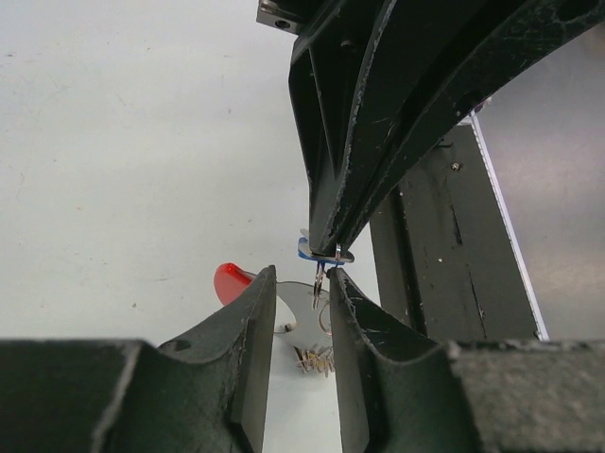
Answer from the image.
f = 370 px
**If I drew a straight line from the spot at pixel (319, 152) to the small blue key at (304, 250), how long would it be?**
4.6 cm

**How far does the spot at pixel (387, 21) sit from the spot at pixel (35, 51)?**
61.4 cm

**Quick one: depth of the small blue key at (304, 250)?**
17.4 cm

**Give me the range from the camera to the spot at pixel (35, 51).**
51.4 cm

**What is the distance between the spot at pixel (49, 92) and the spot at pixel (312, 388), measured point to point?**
49.9 cm

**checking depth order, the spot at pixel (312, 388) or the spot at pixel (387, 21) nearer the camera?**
The spot at pixel (387, 21)

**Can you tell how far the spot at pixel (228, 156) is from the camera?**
45.7 cm

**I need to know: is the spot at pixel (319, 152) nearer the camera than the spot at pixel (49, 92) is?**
Yes

